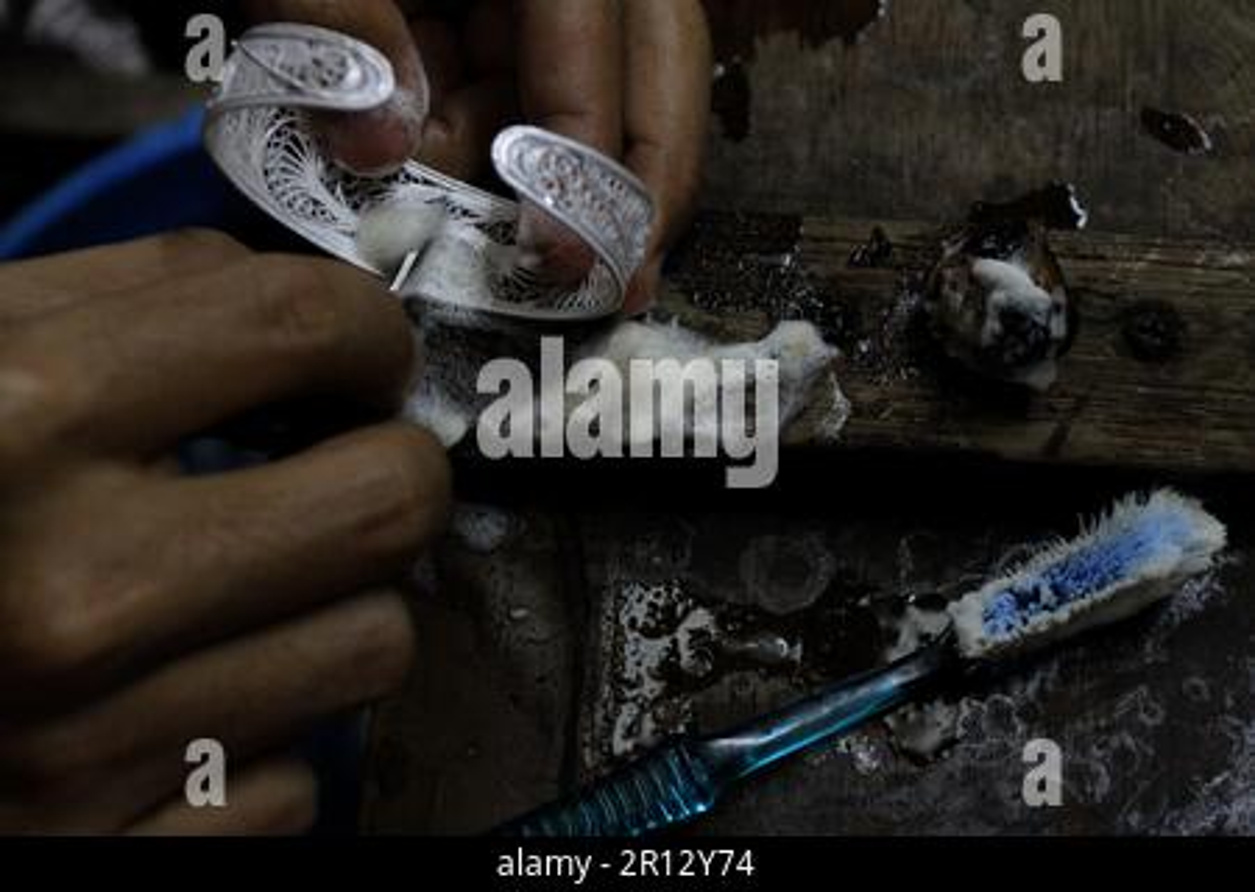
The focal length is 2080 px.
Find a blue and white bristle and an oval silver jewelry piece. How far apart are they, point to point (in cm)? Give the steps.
Blue and white bristle: pixel (1091, 578), depth: about 26.7 cm
Oval silver jewelry piece: pixel (467, 213), depth: about 28.1 cm
Difference in the image plane: about 9.5 cm
Depth difference = 28.1 - 26.7 = 1.4 cm
Total distance = sqrt(difference in the image plane^2 + depth difference^2) = sqrt(9.5^2 + 1.4^2) = 9.6 cm
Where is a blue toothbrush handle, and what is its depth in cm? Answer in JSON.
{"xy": [631, 798], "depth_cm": 25.9}
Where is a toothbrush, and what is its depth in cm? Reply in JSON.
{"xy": [971, 642], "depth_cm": 26.6}
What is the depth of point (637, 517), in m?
0.28
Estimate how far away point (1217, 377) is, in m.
0.27
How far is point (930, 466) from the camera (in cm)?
27.1
